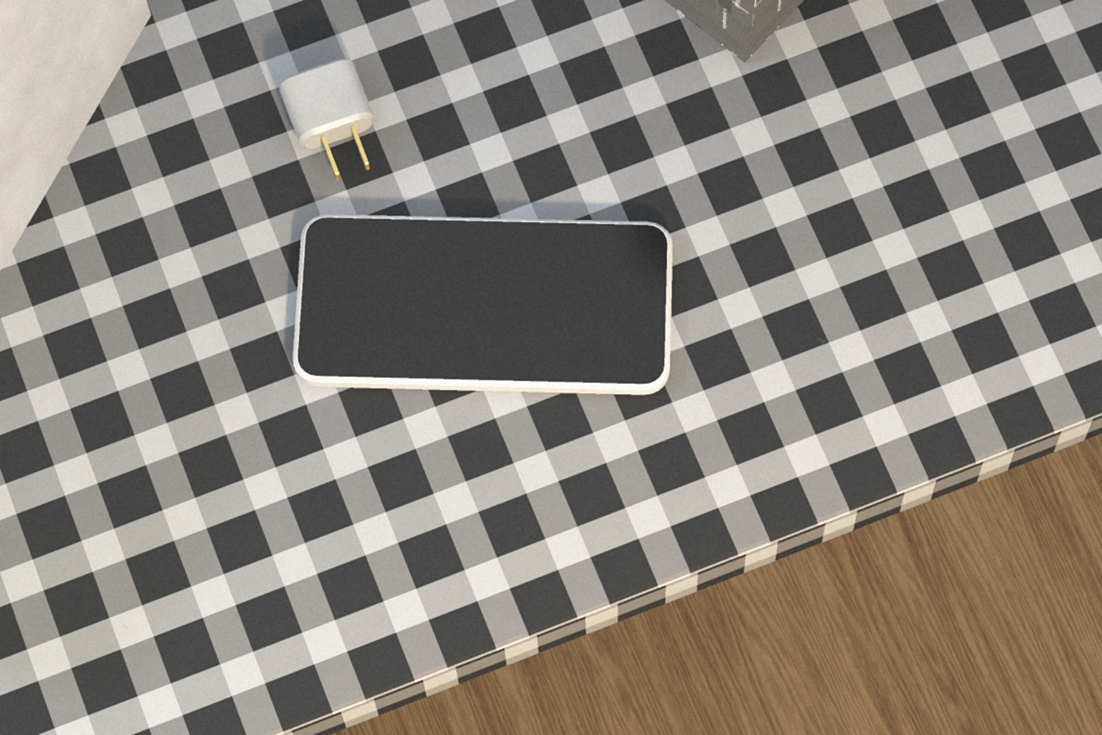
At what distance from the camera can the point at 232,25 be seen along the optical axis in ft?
4.418

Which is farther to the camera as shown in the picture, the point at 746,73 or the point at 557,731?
the point at 557,731

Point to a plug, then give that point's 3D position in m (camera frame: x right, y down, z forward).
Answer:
(327,106), at (-0.090, -0.106, 1.314)

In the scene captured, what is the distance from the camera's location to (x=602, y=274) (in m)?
1.295

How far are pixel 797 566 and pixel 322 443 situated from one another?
0.839 meters

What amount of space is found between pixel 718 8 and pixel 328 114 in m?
0.163

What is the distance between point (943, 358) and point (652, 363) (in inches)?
4.56

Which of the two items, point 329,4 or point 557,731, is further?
point 557,731

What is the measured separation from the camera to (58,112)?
4.250 ft

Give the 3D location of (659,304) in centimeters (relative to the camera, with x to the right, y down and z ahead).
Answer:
(4.3, -2.5, 129.0)

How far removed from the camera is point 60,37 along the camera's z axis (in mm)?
1264

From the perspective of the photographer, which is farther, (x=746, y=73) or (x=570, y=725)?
(x=570, y=725)

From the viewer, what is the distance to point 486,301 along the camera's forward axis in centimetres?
129.2

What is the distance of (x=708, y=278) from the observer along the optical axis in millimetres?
1302

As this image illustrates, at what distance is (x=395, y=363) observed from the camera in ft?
4.211

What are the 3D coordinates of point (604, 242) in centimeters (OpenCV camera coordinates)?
(2.2, -5.0, 130.0)

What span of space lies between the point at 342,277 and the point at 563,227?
0.298 ft

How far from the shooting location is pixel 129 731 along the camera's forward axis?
1242mm
